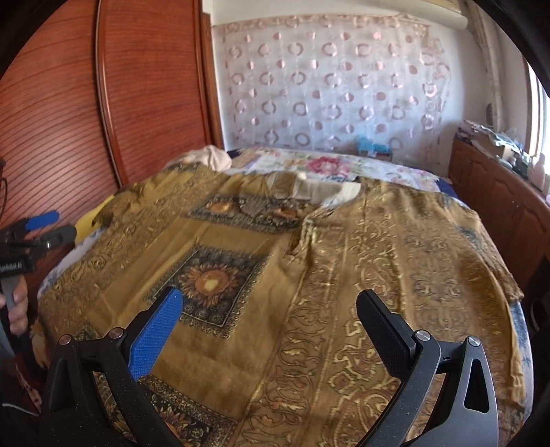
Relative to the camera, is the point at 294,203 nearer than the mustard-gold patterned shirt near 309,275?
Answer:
no
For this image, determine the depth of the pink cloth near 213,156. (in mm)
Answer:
447 millimeters
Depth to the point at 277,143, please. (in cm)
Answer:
209.8 centimeters
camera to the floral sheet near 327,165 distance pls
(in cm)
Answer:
117.5 centimeters
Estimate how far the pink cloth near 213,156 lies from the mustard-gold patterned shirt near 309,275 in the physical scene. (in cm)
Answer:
36.2 centimeters
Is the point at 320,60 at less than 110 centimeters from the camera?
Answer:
no
